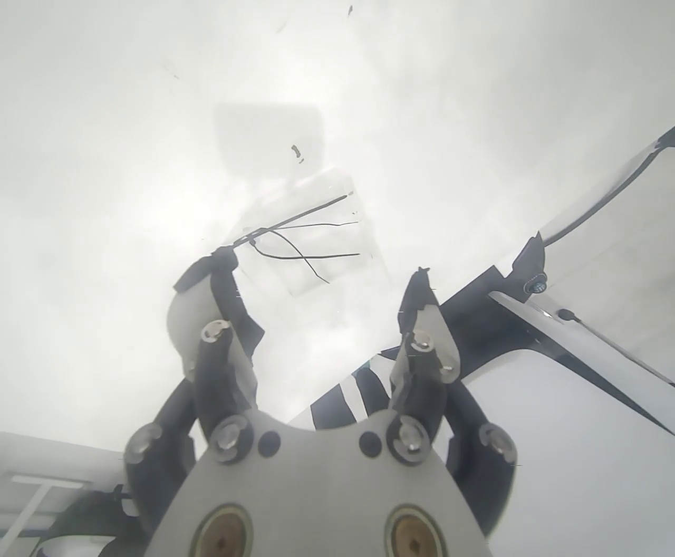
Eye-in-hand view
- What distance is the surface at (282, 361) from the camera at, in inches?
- 10.9 in, roughly.
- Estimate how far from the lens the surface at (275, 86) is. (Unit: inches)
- 5.7 in, roughly.
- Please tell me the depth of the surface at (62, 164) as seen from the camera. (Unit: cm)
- Roughly 15.5 cm from the viewpoint.
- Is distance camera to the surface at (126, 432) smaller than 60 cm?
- yes
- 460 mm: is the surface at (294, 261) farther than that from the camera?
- no
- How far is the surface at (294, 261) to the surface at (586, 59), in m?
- The distance is about 0.242 m.
